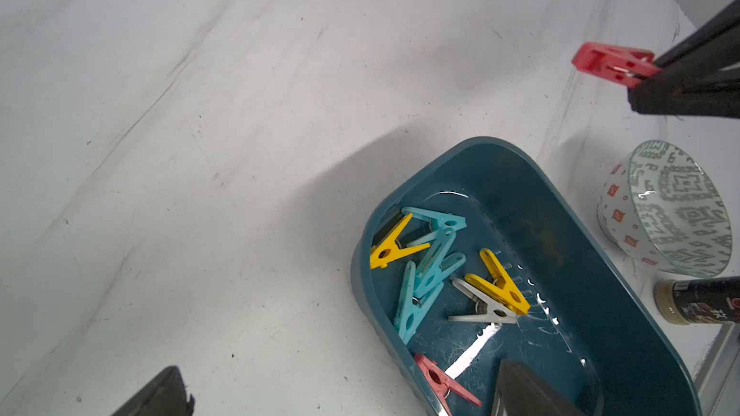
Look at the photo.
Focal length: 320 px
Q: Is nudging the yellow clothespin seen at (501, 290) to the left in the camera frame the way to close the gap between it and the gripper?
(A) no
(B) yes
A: B
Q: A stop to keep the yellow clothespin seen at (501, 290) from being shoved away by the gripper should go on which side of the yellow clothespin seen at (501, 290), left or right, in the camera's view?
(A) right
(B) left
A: A
